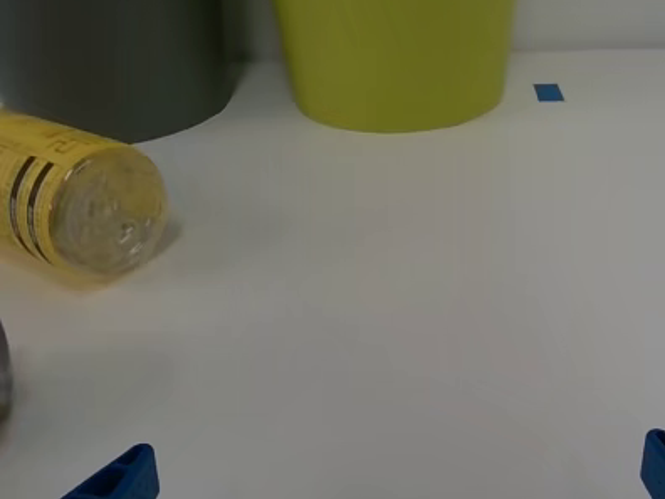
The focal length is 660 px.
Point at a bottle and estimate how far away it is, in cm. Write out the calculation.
Pixel: (66, 199)
Opposite edges: (54, 266), (92, 135)
Size in the image = sqrt((92 - 54)^2 + (266 - 135)^2) = 136 px
Actual size ≈ 5.9 cm
Distance from the camera = focal length * actual size / size in the image = 660 * 5.9 / 136 = 28.6 cm
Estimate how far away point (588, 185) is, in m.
0.37
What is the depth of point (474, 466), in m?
0.21
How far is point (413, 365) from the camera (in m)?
0.26
